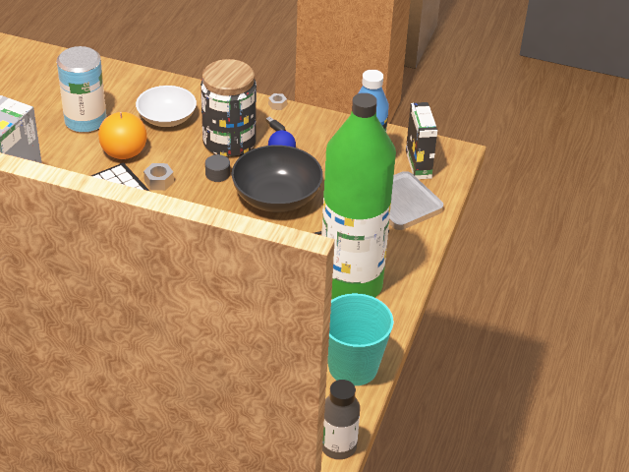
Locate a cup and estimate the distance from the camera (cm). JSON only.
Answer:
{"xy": [358, 328], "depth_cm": 162.1}

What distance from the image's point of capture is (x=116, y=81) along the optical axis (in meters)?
2.063

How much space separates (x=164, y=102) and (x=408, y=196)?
0.435 metres

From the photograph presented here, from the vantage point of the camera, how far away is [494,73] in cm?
346.3

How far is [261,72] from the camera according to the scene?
11.255 feet

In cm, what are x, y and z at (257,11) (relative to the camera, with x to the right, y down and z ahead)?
(-16.5, -65.4, 365.4)

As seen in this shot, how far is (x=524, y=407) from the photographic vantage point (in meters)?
2.589

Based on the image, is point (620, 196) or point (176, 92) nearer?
point (176, 92)

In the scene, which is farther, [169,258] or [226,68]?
[226,68]

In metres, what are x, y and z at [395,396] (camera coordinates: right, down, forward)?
(0.168, 0.333, 2.599)

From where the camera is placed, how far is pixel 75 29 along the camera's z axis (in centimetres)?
355.2

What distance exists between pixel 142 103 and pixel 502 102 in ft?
5.198

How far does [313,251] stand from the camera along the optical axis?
977 mm

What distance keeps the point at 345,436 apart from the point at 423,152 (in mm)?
542

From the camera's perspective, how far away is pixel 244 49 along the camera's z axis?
3.507 m

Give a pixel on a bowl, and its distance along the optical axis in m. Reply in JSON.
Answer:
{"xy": [277, 177], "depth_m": 1.888}

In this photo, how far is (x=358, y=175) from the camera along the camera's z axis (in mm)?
1550

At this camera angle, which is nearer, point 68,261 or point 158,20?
point 68,261

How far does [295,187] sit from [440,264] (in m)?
0.254
